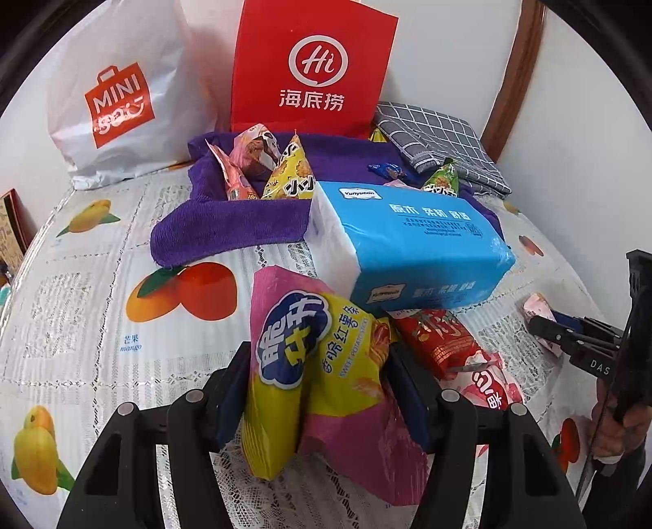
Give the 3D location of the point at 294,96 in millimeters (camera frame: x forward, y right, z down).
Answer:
(279, -38, -261)

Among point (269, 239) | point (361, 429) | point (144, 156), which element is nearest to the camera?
point (361, 429)

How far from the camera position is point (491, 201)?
1.327ft

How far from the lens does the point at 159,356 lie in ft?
0.39

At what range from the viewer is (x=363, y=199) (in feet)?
0.49

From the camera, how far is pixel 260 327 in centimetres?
8.9

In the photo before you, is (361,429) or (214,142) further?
(214,142)

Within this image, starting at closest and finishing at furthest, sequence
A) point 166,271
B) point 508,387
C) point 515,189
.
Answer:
point 508,387, point 166,271, point 515,189

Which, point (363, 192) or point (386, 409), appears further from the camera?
point (363, 192)

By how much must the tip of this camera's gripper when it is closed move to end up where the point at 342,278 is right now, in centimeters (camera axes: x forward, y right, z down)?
(0.8, 1.2, -3.7)

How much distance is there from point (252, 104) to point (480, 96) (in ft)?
1.98

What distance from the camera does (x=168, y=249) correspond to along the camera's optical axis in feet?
0.51

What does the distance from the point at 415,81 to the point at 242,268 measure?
54.4 cm

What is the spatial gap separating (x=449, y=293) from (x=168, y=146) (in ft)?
1.16

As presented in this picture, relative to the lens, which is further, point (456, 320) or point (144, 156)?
point (144, 156)

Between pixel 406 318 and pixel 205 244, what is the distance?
5.81 inches

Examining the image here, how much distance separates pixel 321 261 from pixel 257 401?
109 millimetres

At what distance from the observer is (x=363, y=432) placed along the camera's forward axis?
3.03 inches

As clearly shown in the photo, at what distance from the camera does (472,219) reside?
17.2 cm

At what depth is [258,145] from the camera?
0.689ft

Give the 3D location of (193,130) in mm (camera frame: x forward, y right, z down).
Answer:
(255, -170, -201)

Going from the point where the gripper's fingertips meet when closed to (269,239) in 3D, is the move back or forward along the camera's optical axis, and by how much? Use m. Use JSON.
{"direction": "forward", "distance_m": 0.061}

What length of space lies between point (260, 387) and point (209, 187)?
0.18 m

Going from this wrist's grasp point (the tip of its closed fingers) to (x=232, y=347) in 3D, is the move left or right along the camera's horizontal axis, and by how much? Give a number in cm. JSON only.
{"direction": "left", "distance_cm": 5.1}

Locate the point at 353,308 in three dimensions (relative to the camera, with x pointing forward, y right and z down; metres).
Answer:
(0.088, 0.011, 0.009)

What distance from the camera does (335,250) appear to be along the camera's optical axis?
143 mm

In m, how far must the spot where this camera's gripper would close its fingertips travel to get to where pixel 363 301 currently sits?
0.03
